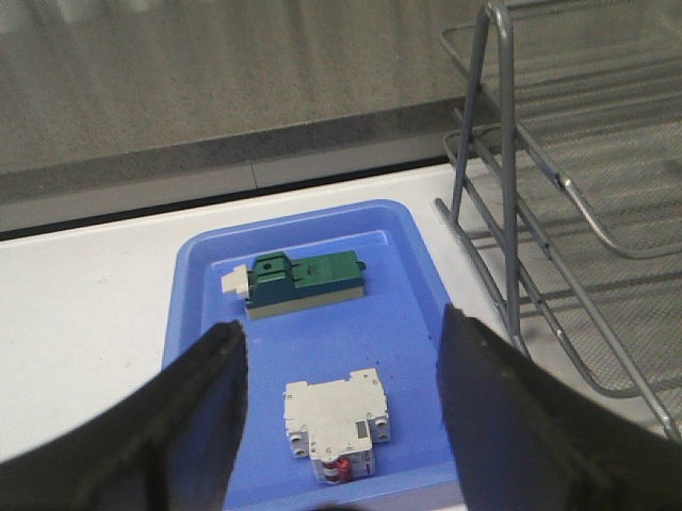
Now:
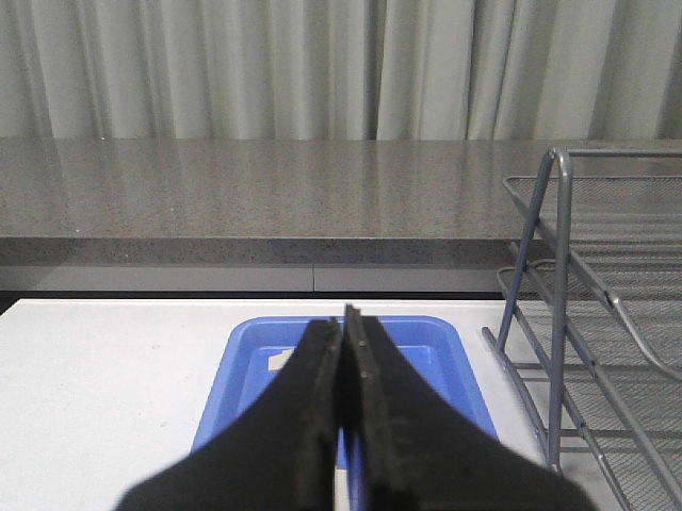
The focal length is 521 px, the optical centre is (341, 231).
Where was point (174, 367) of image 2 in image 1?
[125, 300]
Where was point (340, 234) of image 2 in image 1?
[272, 123]
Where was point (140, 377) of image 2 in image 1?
[92, 317]
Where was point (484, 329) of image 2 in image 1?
[436, 200]
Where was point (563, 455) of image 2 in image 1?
[521, 324]
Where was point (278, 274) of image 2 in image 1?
[215, 177]
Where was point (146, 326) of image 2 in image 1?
[86, 259]
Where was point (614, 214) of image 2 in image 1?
[559, 56]
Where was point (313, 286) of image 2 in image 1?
[256, 183]
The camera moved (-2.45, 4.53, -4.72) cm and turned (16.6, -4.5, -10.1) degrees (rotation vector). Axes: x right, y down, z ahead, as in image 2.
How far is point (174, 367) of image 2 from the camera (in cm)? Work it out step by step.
Match in image 1: (125, 300)
Lens distortion: small
With the camera's turn undone = (125, 300) rotated by (-16.6, 4.5, 10.1) degrees = (135, 420)
Shift in y = 420 − 367 = 53 px
Pixels from centre = 420 − 231 = 189 px
Depth = (focal length × move down − pixels from centre × move ahead) ÷ shift = (521 × 4.53 − 189 × (-4.72)) ÷ 53 = (2360.13 − (-892.08)) ÷ 53 = 3252.21 ÷ 53 = 61.4 cm
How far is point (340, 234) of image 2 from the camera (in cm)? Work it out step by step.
Match in image 1: (272, 123)
Lens distortion: small
With the camera's turn undone = (272, 123) rotated by (-16.6, 4.5, 10.1) degrees = (321, 269)
Shift in y = 269 − 234 = 35 px
Pixels from centre = 269 − 231 = 38 px
Depth = (focal length × move down − pixels from centre × move ahead) ÷ shift = (521 × 4.53 − 38 × (-4.72)) ÷ 35 = (2360.13 − (-179.36)) ÷ 35 = 2539.49 ÷ 35 = 72.6 cm
